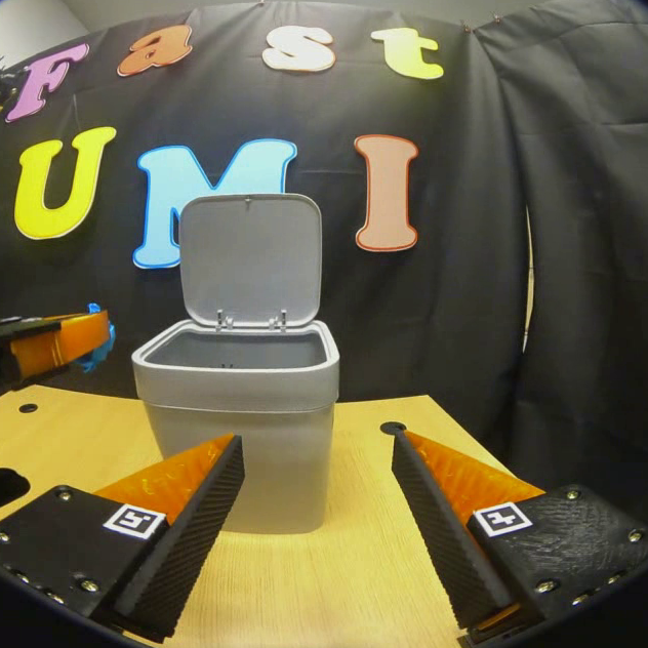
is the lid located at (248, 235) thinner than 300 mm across yep
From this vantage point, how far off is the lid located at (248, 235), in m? 0.396
